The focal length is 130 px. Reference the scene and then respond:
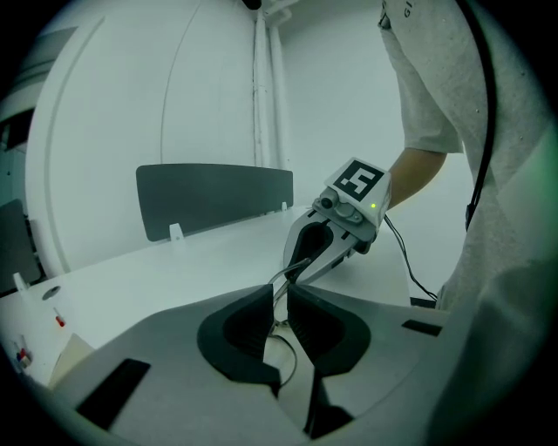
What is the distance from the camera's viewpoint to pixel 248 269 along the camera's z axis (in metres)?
0.242

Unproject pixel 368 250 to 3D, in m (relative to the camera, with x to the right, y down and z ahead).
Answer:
(0.136, 0.045, 0.179)

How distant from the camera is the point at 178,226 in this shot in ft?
1.258

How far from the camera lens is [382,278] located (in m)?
0.193

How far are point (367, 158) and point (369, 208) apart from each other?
0.890 meters

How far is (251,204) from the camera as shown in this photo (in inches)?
25.04

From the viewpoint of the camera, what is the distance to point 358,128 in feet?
2.372

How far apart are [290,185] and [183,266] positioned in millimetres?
767

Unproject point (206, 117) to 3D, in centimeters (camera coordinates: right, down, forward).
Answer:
(-36.1, -51.1, 49.6)

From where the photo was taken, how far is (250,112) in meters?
0.695

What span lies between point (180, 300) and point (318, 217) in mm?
253

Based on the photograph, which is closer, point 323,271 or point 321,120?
point 323,271

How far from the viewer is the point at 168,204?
0.352m

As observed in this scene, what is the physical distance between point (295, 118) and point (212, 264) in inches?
42.16

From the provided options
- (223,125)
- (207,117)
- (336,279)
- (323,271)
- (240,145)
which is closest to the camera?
(323,271)

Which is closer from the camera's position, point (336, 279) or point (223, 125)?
point (336, 279)

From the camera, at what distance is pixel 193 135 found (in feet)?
1.546
